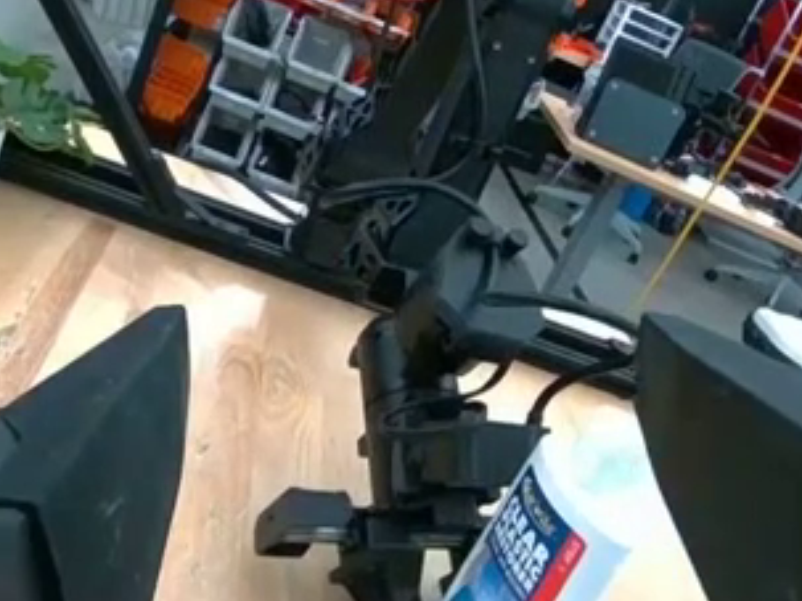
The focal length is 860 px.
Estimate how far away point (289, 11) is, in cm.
259.1
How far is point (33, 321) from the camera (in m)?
0.571
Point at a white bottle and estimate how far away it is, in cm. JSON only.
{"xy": [578, 509], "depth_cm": 34.7}
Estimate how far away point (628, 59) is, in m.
2.515
